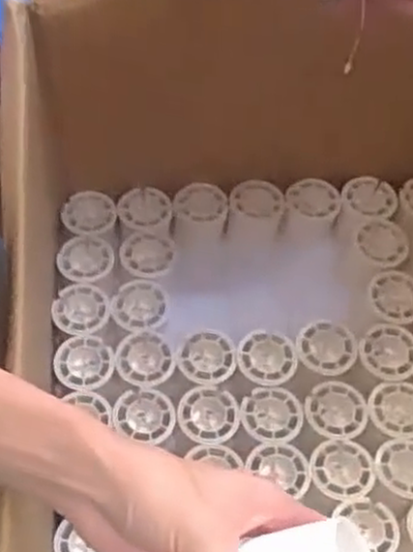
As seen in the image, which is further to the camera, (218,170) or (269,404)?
(218,170)

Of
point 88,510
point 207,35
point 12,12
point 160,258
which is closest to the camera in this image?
point 88,510

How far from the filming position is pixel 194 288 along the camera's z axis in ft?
2.650

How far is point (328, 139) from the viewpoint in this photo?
79.4 centimetres

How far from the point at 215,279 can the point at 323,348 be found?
143mm

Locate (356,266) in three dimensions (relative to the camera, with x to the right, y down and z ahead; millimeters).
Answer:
(147, -7, 794)

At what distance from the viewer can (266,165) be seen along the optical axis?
817mm

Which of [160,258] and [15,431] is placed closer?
[15,431]

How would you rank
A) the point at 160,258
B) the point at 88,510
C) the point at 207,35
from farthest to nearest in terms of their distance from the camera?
the point at 160,258 > the point at 207,35 > the point at 88,510

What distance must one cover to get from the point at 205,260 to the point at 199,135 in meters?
0.124

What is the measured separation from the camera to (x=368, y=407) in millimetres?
700

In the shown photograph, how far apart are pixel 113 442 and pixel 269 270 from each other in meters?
0.472

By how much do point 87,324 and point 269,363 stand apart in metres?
0.173

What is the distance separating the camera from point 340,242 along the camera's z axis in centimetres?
80.4

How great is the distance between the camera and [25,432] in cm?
36.2

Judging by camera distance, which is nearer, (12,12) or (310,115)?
(12,12)

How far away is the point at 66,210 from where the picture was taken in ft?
2.573

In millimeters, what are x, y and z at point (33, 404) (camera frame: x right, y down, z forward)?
(-83, 62, 364)

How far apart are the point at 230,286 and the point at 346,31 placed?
0.851ft

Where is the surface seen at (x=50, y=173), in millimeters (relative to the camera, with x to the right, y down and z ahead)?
(-156, -101, 777)

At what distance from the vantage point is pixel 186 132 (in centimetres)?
78.1

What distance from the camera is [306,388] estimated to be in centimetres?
70.8

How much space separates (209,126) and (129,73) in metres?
0.103
